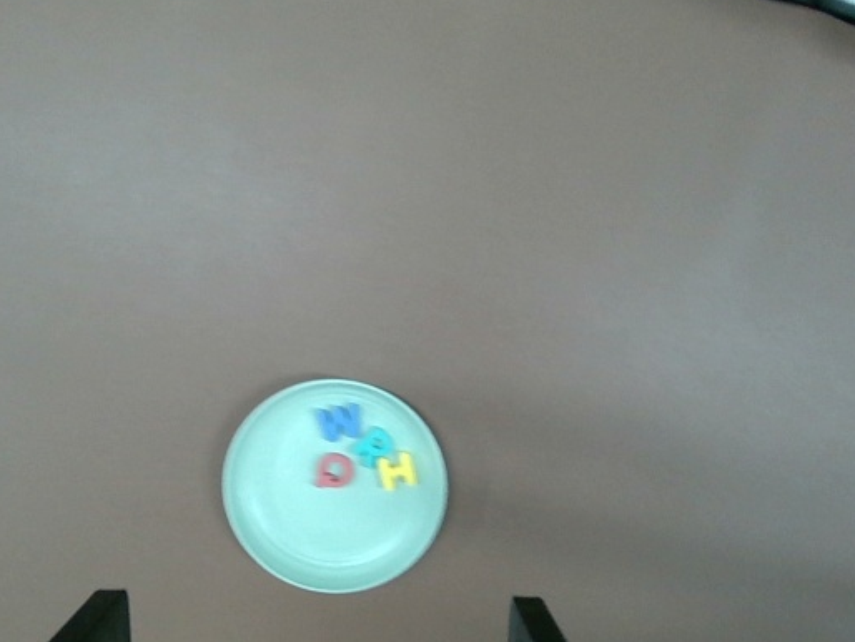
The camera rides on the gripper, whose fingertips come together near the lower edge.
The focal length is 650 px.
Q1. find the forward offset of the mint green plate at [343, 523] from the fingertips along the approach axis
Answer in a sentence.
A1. The remaining forward travel before the fingers are even with the mint green plate at [343, 523] is 43.5 centimetres.

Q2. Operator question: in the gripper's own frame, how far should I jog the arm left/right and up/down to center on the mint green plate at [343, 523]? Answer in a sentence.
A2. The alignment correction needed for the mint green plate at [343, 523] in the gripper's frame is 0.7 centimetres to the left and 10.6 centimetres down.

